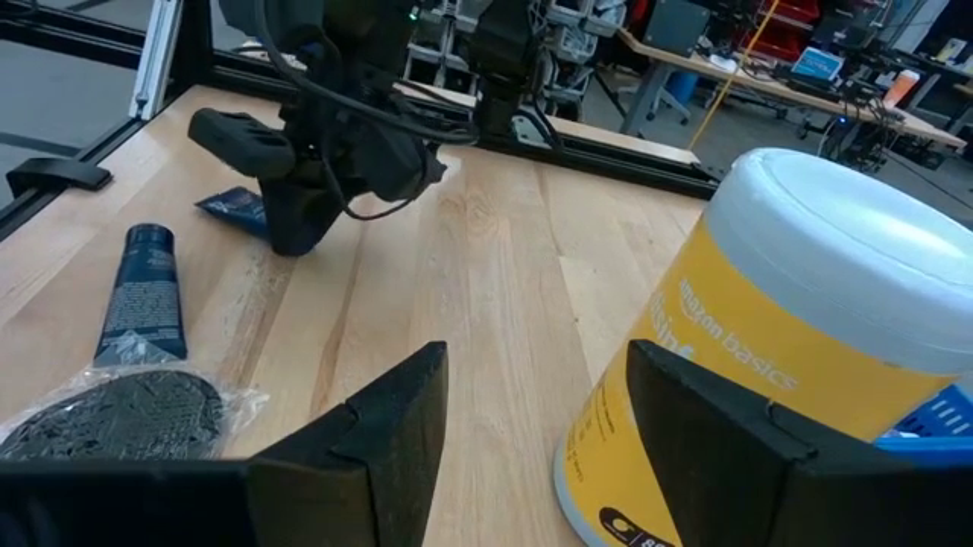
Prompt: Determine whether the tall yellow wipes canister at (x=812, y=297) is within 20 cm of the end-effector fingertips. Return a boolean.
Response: true

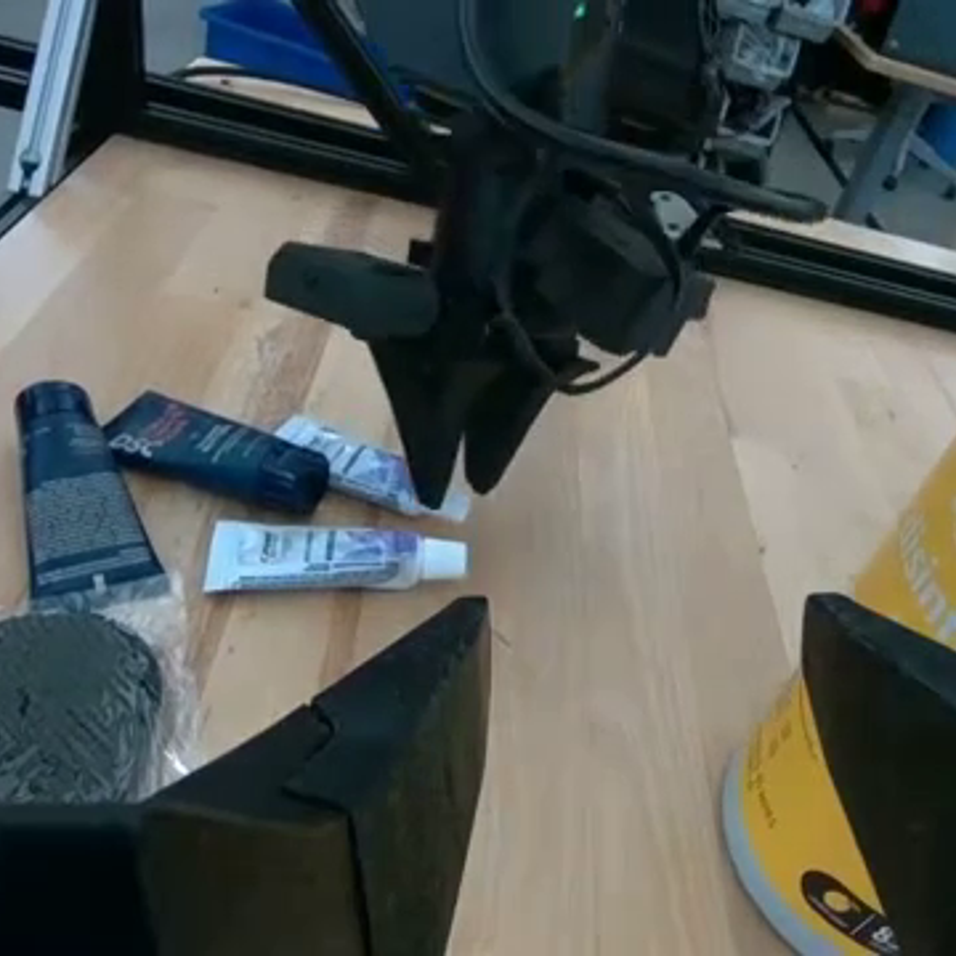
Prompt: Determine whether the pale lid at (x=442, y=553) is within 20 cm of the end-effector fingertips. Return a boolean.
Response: false

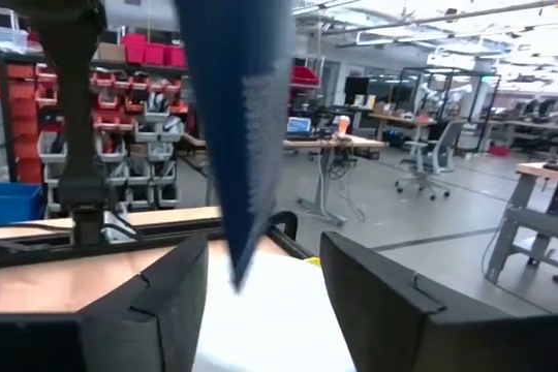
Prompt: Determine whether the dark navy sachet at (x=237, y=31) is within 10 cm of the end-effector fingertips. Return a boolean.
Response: true

